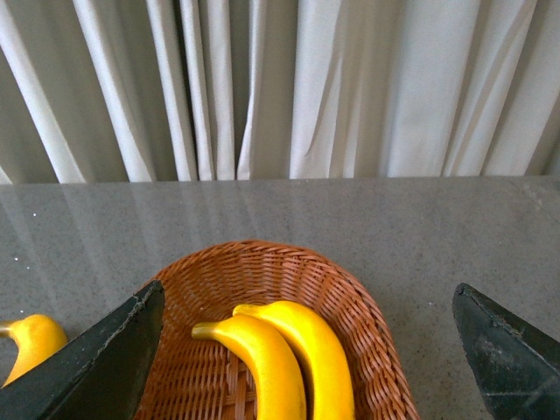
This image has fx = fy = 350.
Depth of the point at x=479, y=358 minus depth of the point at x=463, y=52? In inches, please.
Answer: Depth difference is -16.7 inches.
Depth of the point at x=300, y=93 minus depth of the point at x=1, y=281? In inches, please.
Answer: Depth difference is 4.6 inches.
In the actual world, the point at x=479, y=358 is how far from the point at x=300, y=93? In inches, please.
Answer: Roughly 20.6 inches in a straight line.
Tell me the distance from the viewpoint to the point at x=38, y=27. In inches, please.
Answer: 21.0 inches from the camera.
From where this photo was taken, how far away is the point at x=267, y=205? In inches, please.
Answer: That's 23.1 inches.
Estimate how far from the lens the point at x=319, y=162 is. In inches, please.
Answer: Looks like 25.1 inches.
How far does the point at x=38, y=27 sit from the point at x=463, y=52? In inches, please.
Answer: 25.5 inches or so.
